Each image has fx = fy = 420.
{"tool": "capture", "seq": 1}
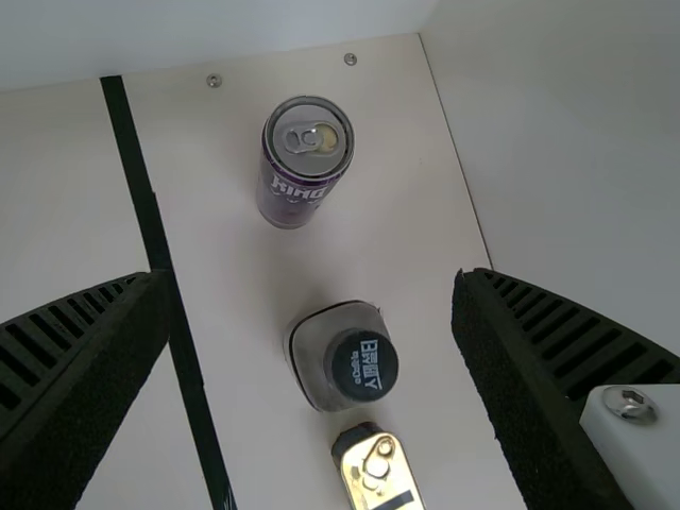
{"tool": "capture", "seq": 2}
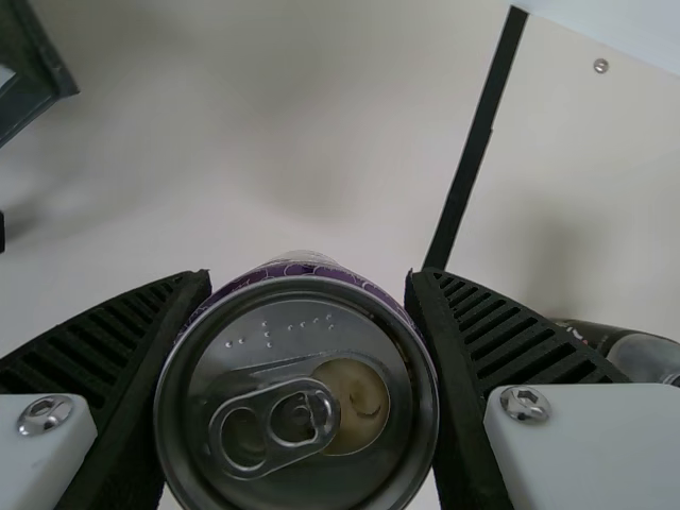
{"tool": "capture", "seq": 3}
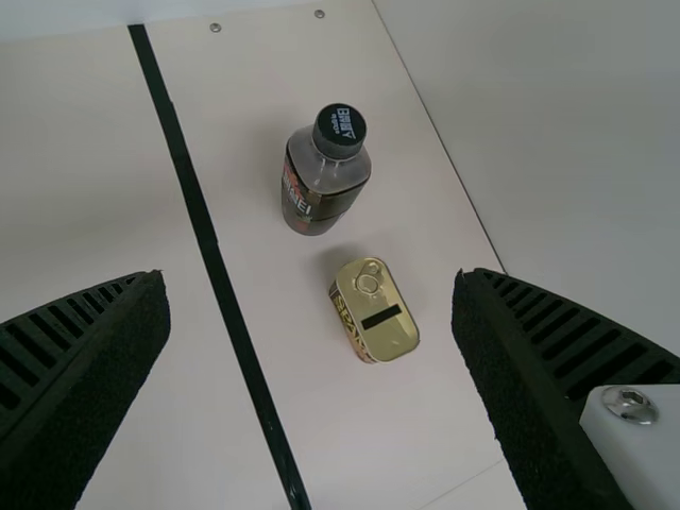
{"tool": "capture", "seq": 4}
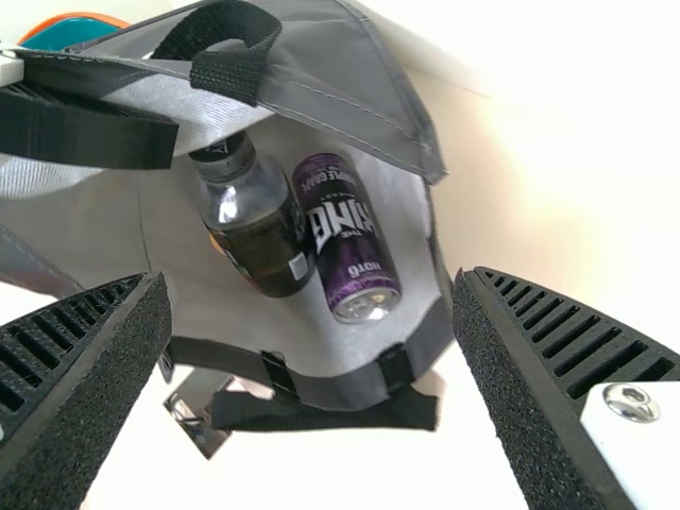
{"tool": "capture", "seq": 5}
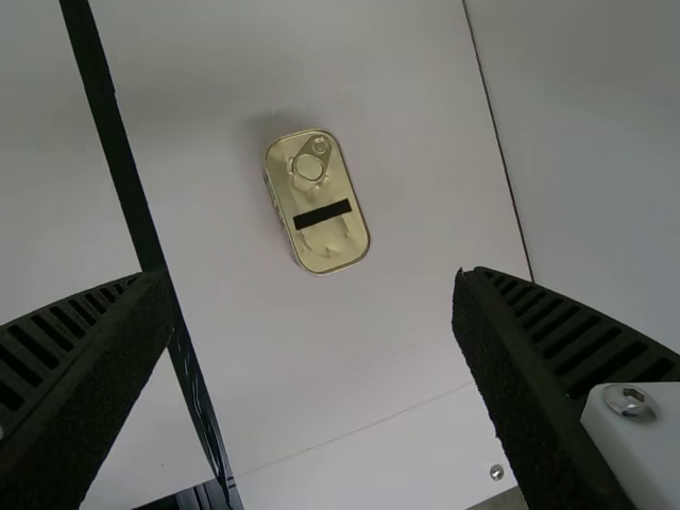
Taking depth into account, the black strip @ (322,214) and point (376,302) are 0.099 m apart.
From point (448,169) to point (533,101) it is 0.084 m.
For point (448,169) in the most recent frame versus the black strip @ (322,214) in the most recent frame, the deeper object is point (448,169) in the most recent frame.
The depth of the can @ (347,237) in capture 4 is 0.332 m.
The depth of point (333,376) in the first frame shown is 0.223 m.
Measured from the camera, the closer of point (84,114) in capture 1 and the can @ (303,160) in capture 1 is the can @ (303,160) in capture 1.
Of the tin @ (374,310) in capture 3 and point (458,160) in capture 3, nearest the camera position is the tin @ (374,310) in capture 3.
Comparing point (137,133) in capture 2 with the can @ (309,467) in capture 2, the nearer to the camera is the can @ (309,467) in capture 2.
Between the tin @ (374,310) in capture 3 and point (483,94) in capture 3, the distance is 0.262 m.
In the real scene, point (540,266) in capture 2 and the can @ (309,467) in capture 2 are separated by 0.340 m, point to point.
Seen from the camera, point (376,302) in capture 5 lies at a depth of 0.354 m.
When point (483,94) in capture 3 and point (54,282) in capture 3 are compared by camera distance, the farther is point (483,94) in capture 3.
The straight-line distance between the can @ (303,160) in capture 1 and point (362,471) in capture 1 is 0.250 m.
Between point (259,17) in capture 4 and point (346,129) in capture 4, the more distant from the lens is point (259,17) in capture 4.
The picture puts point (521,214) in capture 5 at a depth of 0.382 m.
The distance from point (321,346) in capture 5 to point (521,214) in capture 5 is 0.216 m.
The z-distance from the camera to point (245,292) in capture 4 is 0.383 m.
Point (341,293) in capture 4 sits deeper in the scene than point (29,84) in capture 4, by 0.149 m.
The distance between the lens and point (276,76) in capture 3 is 0.511 m.
